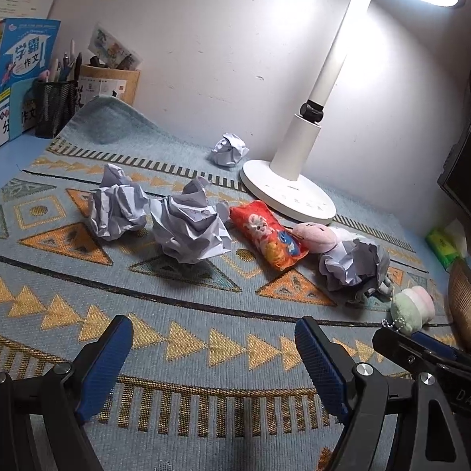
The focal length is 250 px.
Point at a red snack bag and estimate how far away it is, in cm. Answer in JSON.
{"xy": [281, 250], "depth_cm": 20.1}
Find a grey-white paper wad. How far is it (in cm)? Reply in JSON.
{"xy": [189, 228], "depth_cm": 15.9}
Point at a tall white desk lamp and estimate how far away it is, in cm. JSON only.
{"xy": [277, 181], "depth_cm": 32.8}
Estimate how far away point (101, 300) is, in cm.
14.2
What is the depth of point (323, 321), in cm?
18.4
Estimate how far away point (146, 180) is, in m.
0.261
